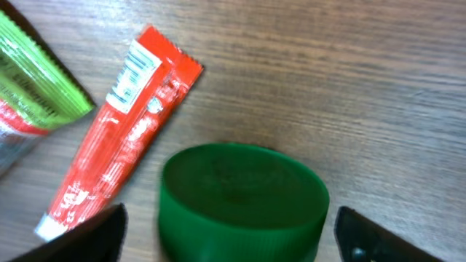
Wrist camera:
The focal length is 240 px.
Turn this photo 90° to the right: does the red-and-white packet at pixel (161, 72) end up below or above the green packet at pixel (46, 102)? below
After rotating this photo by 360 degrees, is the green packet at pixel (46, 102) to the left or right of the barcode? left
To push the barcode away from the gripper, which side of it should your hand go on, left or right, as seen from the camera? right
